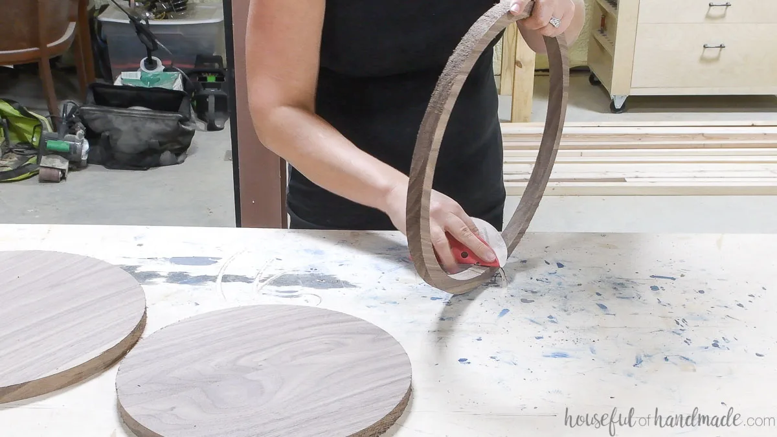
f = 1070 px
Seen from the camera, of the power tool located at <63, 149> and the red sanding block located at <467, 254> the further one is the power tool.
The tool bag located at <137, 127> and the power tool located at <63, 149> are 26 cm apart.
